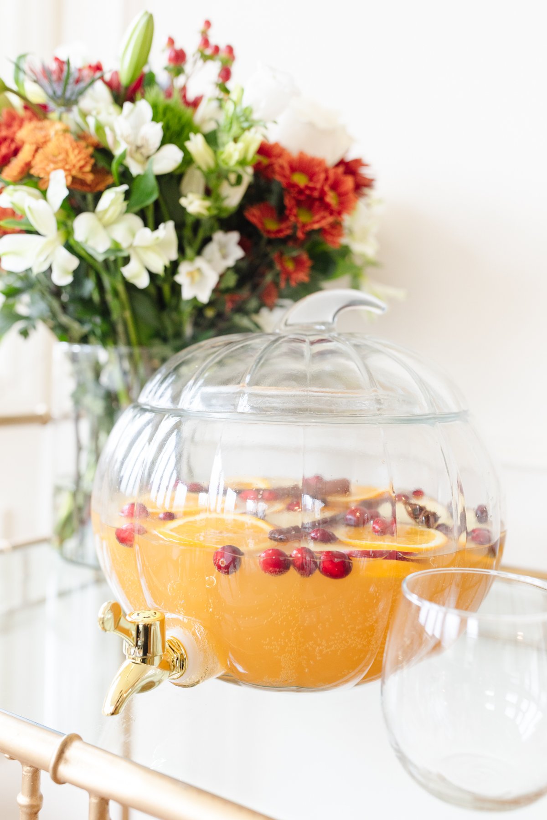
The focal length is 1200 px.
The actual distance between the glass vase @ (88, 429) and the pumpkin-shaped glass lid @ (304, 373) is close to thirty-three centimetres.
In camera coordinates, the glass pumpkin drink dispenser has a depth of sixty-nine centimetres.
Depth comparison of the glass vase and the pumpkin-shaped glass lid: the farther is the glass vase.
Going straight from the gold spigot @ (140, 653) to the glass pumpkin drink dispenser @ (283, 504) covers twelve centimetres.
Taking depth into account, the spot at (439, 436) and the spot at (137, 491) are nineteen centimetres apart.
